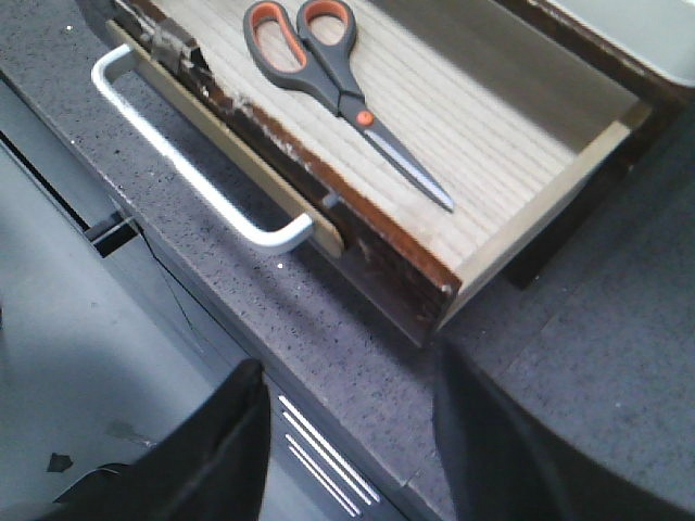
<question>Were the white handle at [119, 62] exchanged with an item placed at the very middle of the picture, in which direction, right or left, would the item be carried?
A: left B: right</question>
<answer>A</answer>
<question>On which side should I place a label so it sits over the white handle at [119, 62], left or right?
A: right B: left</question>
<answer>B</answer>
